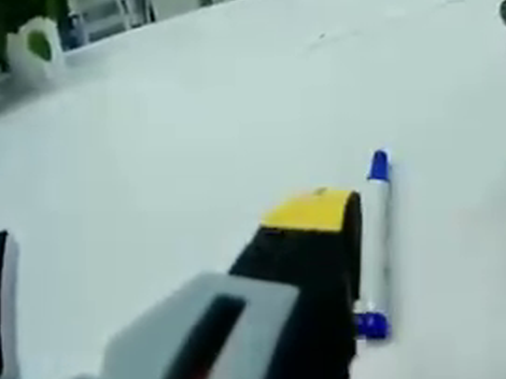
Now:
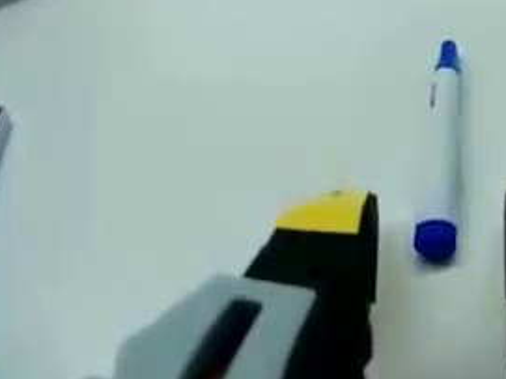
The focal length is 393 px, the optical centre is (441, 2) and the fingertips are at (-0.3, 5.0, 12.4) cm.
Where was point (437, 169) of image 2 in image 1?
[369, 274]
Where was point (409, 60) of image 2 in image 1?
[354, 156]
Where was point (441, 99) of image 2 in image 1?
[370, 213]
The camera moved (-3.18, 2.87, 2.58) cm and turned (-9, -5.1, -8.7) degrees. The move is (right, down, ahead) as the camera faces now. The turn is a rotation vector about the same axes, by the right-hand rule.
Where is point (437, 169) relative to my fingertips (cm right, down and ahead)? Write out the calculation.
Match in image 1: (369, 274)
Lens distortion: too large to triangulate
Depth ≈ 13.5 cm
Right of the camera ≈ -0.2 cm
Down from the camera ≈ 6.1 cm
Offset = (right, down, depth) - fingertips = (-0.2, 6.1, 13.5) - (-0.3, 5.0, 12.4) = (0.1, 1.1, 1.1) cm
Between the fingers? maybe
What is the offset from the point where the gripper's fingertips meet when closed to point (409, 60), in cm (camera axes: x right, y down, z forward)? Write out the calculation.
Match in image 1: (354, 156)
Lens distortion: too large to triangulate
Depth ≈ 22.9 cm
Right of the camera = (x - centre x) × depth / focal length = (409 - 441) × 22.9 / 393 = -1.9 cm
Down from the camera = (y - centre y) × depth / focal length = (60 - 2) × 22.9 / 393 = 3.4 cm
Offset = (right, down, depth) - fingertips = (-1.9, 3.4, 22.9) - (-0.3, 5.0, 12.4) = (-1.6, -1.6, 10.5) cm
Between the fingers? no
